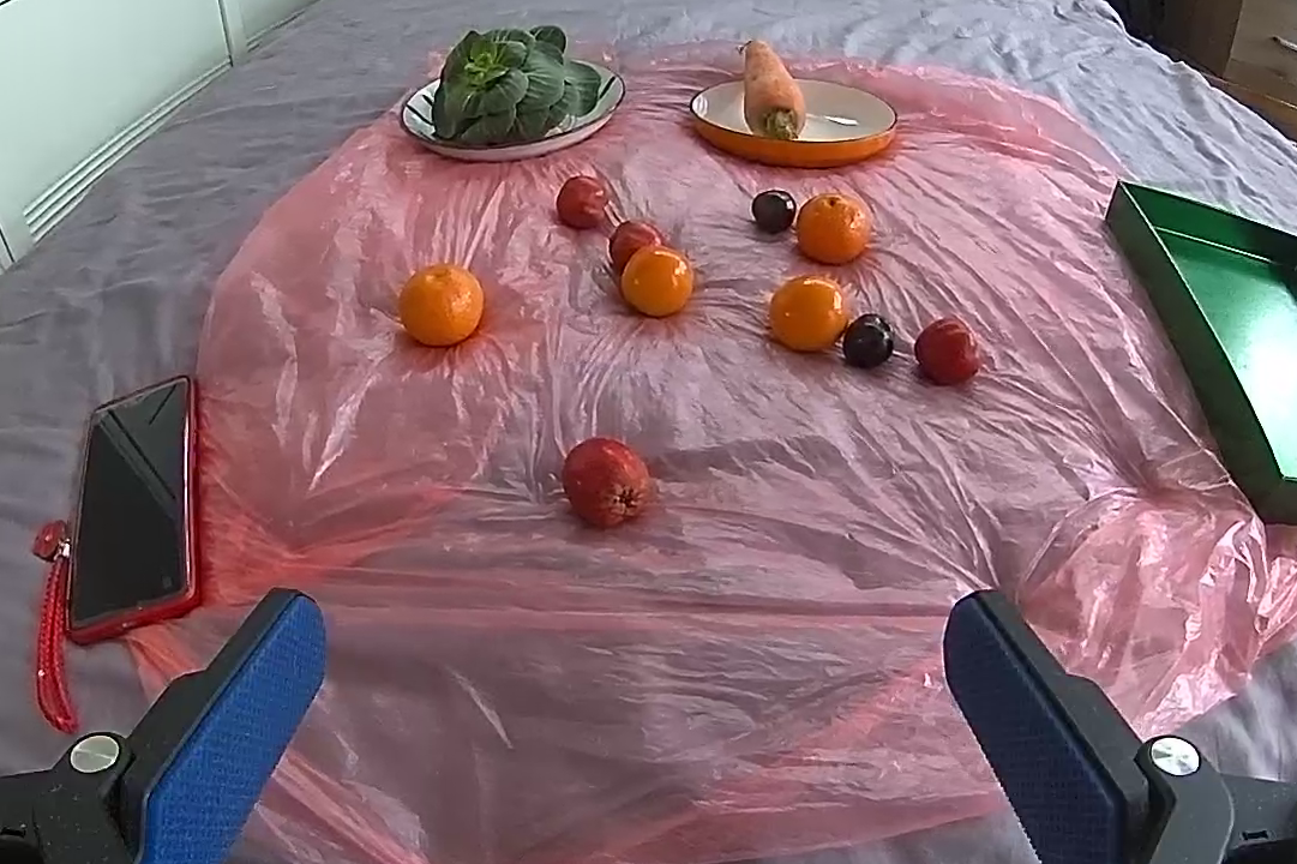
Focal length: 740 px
### The red apple seen at (x=607, y=480) — how wide is it in reality?
(1) 15 mm
(2) 33 mm
(3) 22 mm
(4) 10 mm
2

### Depth estimate for the pink plastic sheet, please.
(1) 228 mm
(2) 136 mm
1

### Distance, the pink plastic sheet seen at (x=553, y=713) to the red apple seen at (x=607, y=480)?
(1) 62 mm
(2) 142 mm
(3) 215 mm
(4) 94 mm
4

### From the red case seen at (x=114, y=625), how far is the carrot seen at (x=774, y=101)?
(1) 991 mm
(2) 535 mm
2

